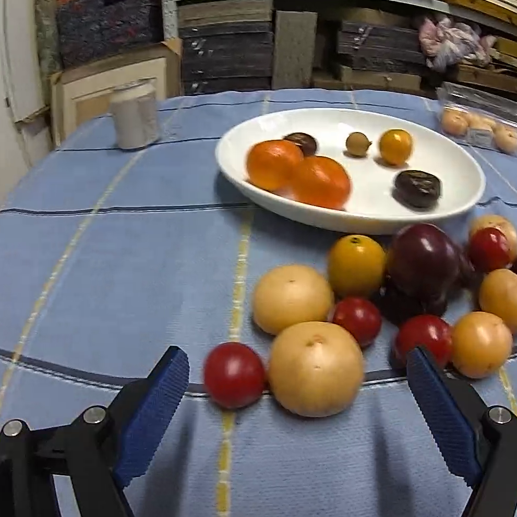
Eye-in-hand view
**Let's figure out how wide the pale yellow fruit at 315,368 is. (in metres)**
~0.042 metres

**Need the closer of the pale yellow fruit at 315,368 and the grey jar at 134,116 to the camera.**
the pale yellow fruit

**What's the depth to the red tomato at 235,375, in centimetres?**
~13.4 centimetres

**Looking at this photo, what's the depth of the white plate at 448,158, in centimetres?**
~31.3 centimetres

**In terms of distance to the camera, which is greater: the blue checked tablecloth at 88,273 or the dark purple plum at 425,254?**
the blue checked tablecloth

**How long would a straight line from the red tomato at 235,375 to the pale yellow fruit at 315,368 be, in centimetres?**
~3.6 centimetres

